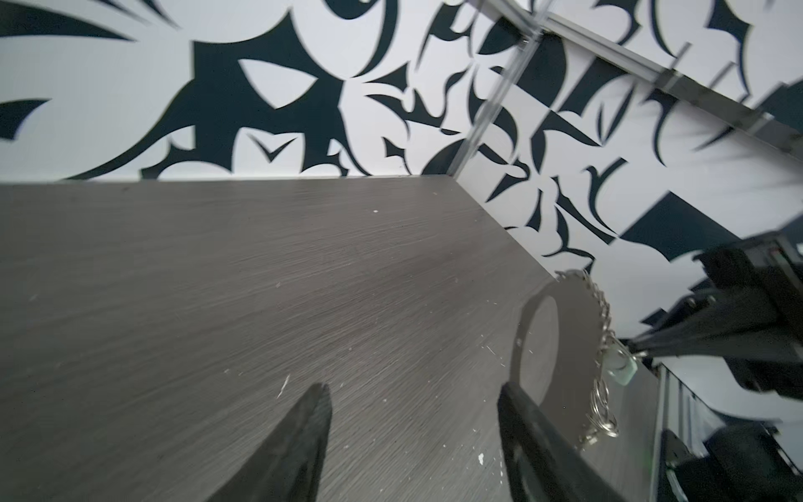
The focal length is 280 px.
* **jaw tip to the tag at x=624, y=371 distance:** 202 millimeters
